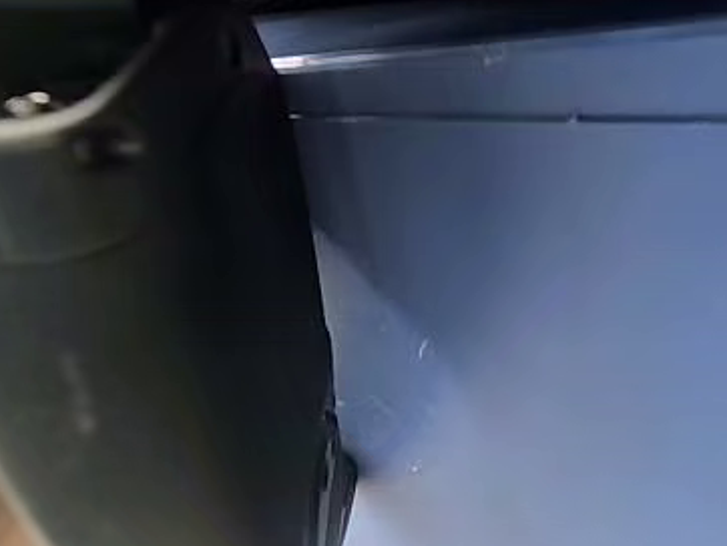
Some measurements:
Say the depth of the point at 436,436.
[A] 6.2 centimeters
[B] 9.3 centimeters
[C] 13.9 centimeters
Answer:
B
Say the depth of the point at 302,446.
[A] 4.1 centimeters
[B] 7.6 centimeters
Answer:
B
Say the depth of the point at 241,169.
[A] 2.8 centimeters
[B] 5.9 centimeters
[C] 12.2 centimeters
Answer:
B
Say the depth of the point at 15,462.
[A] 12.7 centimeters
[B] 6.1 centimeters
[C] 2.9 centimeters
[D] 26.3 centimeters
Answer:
B
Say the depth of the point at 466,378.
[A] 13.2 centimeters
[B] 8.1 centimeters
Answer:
B
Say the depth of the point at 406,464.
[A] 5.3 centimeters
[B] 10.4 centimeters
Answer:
B
